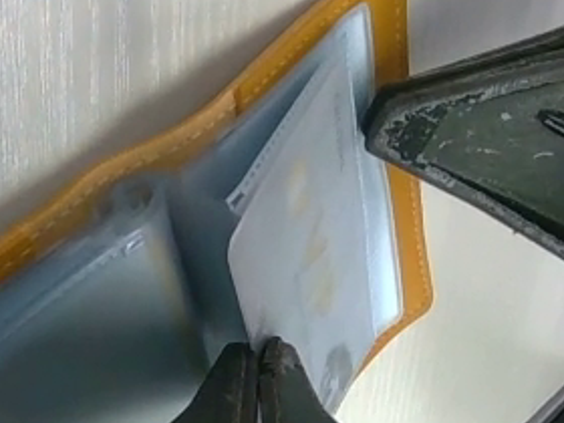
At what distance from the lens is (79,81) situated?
0.386 ft

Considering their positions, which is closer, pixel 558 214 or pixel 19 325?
pixel 19 325

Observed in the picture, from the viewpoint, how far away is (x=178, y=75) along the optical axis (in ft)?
0.435

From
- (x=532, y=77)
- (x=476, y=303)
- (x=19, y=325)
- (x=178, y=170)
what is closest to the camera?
(x=19, y=325)

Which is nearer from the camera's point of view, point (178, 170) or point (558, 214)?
point (178, 170)

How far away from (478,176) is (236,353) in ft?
0.233

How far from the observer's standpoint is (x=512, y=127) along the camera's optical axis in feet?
0.546

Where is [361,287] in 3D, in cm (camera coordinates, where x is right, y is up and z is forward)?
(1.9, -1.8, 18.9)

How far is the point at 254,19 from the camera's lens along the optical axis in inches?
5.59

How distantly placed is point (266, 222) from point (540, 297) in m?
0.221

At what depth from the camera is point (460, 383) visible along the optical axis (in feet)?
0.964

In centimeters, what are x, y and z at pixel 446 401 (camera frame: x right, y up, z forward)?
(6.1, -7.1, 29.0)

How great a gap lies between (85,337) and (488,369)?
0.227 metres

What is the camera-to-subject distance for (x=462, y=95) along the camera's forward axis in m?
0.163

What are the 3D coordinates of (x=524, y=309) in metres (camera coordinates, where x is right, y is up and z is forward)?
(0.098, -0.040, 0.320)

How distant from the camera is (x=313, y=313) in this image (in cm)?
16.8

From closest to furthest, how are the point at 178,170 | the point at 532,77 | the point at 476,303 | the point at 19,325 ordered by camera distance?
the point at 19,325, the point at 178,170, the point at 532,77, the point at 476,303

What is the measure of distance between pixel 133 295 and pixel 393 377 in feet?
0.452

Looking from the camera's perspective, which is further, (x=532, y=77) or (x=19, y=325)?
(x=532, y=77)

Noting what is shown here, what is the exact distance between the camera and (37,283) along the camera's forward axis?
11.4 cm

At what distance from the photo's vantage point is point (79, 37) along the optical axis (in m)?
0.115

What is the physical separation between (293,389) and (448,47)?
11.4 centimetres

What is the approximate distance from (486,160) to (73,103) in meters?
0.091
